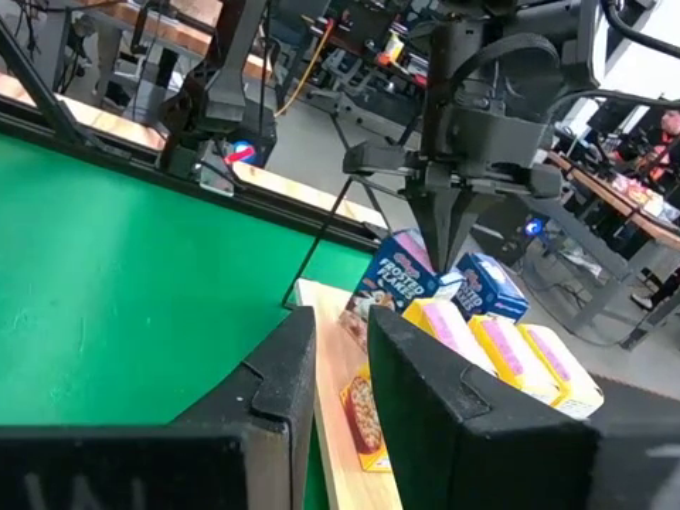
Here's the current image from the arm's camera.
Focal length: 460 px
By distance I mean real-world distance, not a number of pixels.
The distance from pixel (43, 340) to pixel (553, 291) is 3.77 meters.
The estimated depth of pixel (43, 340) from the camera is 0.36 meters.
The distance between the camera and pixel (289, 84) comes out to 4.50 meters.
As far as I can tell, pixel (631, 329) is 3.52 meters from the camera.
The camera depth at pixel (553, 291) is 3.63 meters.
